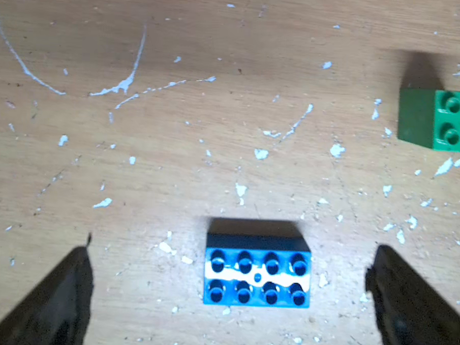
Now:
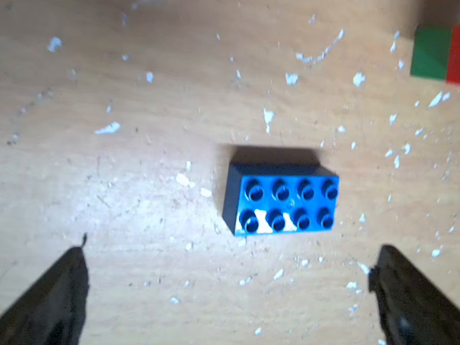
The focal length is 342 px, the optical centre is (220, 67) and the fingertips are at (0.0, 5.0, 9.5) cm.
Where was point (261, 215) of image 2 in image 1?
[228, 286]
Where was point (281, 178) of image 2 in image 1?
[246, 250]
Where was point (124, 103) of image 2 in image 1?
[113, 182]
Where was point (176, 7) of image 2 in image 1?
[150, 103]
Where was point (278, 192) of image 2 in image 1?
[241, 265]
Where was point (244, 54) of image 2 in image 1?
[212, 135]
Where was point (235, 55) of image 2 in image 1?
[204, 137]
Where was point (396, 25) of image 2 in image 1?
[375, 92]
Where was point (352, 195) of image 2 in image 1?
[347, 272]
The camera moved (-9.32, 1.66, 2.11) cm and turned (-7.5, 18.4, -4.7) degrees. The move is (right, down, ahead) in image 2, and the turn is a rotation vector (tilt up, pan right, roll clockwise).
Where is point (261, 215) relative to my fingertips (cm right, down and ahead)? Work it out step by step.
Same point in image 1: (228, 286)
Lens distortion: small
Corrected for the turn = (228, 286) rotated by (7.5, -18.4, 4.7) degrees = (102, 232)
Shift in x = 102 − 261 = -159 px
Pixels from centre = 102 − 220 = -118 px
Depth = (focal length × move right − pixels from centre × move ahead) ÷ shift = (342 × (-9.32) − (-118) × 2.11) ÷ (-159) = (-3187.44 − (-248.98)) ÷ (-159) = -2938.46 ÷ (-159) = 18.5 cm
Right of the camera ≈ 2.2 cm
Down from the camera ≈ 7.5 cm
Offset = (right, down, depth) − fingertips = (2.2, 7.5, 18.5) − (0.0, 5.0, 9.5) = (2.2, 2.5, 9.0) cm
Between the fingers? no
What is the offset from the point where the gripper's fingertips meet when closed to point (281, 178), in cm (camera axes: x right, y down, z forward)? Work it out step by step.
Same point in image 1: (246, 250)
Lens distortion: small
Corrected for the turn = (246, 250) rotated by (7.5, -18.4, 4.7) degrees = (123, 198)
Shift in x = 123 − 281 = -158 px
Pixels from centre = 123 − 220 = -97 px
Depth = (focal length × move right − pixels from centre × move ahead) ÷ shift = (342 × (-9.32) − (-97) × 2.11) ÷ (-158) = (-3187.44 − (-204.67)) ÷ (-158) = -2982.77 ÷ (-158) = 18.9 cm
Right of the camera ≈ 3.4 cm
Down from the camera ≈ 5.7 cm
Offset = (right, down, depth) − fingertips = (3.4, 5.7, 18.9) − (0.0, 5.0, 9.5) = (3.4, 0.7, 9.4) cm
Between the fingers? no
